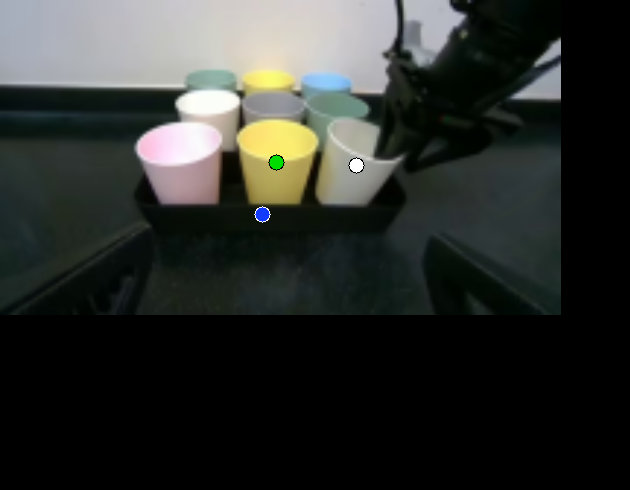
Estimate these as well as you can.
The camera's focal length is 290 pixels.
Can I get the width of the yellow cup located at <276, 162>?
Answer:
0.068 metres
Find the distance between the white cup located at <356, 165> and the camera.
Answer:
0.254 metres
